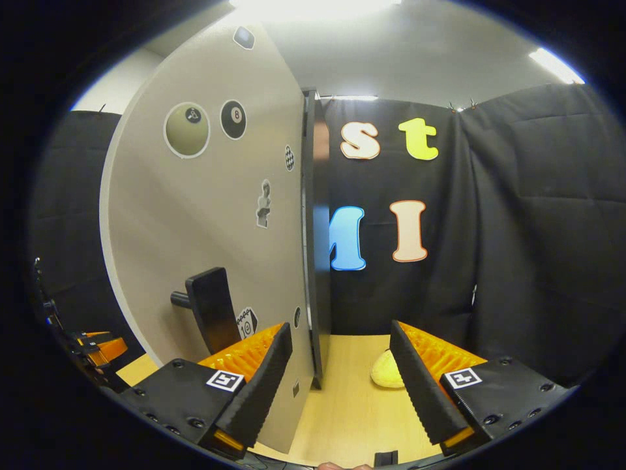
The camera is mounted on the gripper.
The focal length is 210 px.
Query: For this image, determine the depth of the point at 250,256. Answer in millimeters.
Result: That's 212 mm.
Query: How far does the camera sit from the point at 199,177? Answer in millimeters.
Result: It's about 137 mm away.
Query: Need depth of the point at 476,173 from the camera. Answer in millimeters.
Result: It's about 684 mm away.
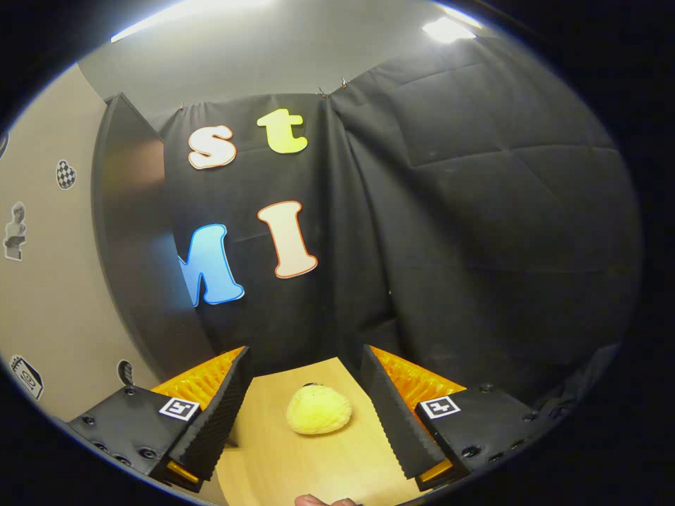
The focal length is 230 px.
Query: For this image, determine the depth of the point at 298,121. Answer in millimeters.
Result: That's 815 mm.
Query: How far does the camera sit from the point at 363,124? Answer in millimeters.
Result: It's about 734 mm away.
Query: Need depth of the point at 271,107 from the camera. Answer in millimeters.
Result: It's about 769 mm away.
